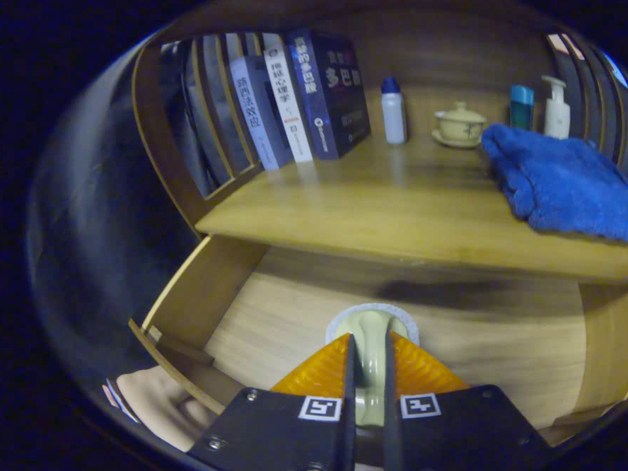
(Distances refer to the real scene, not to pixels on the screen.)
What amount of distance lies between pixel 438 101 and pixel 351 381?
471 millimetres

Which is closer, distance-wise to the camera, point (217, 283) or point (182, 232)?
point (217, 283)

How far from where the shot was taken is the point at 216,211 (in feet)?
1.001

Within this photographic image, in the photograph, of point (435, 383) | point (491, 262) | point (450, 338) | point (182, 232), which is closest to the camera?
point (435, 383)

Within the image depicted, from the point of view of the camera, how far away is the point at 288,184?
0.303m

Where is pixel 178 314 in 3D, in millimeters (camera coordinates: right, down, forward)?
(-183, 107, 245)

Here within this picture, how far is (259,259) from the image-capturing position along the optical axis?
0.372 m

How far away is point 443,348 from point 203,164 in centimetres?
71.8

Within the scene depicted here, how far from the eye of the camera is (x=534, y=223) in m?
0.119

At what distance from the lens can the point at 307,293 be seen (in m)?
0.291

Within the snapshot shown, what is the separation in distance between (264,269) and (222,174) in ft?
1.383

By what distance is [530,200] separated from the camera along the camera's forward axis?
118 mm

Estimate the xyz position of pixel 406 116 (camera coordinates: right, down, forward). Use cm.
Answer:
(16.0, -26.9, 36.4)

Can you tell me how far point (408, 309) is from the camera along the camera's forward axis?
0.225 m

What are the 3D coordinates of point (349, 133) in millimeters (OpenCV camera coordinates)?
(47, -191, 340)

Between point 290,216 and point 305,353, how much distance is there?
170 mm

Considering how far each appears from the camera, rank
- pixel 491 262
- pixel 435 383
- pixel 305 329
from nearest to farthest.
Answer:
pixel 435 383, pixel 491 262, pixel 305 329

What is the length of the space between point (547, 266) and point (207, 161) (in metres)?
0.745

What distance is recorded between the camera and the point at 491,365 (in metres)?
0.137

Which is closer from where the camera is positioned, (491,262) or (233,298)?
(491,262)

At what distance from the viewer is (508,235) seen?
0.425 ft

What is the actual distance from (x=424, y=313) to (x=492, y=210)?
143 mm

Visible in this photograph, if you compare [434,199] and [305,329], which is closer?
[434,199]
